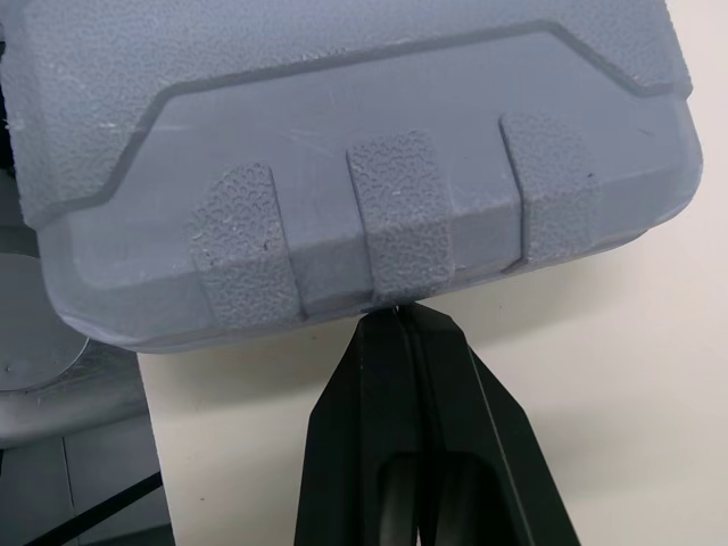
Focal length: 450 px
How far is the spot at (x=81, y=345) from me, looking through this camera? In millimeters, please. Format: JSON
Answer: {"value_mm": 193}
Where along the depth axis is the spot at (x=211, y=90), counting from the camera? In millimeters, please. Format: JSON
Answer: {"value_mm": 68}
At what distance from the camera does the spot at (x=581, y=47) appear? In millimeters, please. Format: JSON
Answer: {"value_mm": 75}
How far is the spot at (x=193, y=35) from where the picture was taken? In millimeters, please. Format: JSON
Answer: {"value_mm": 68}
